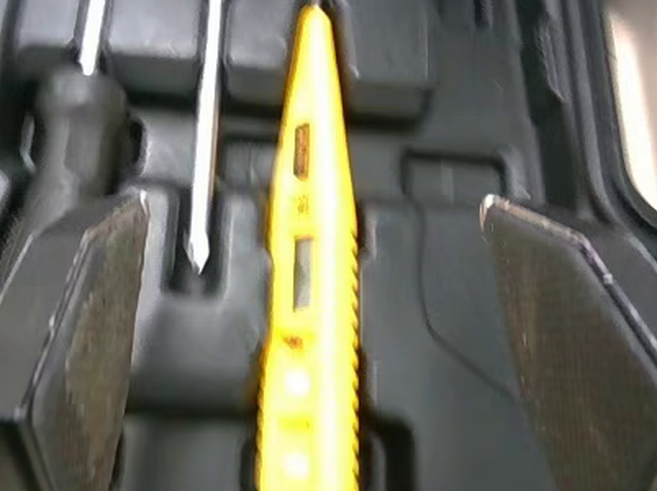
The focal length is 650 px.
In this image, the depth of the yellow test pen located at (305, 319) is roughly 5.1 inches.
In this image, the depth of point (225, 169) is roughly 5.7 inches.
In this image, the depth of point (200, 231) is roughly 5.2 inches.
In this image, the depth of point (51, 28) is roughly 5.3 inches.
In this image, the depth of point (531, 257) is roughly 3.4 inches.
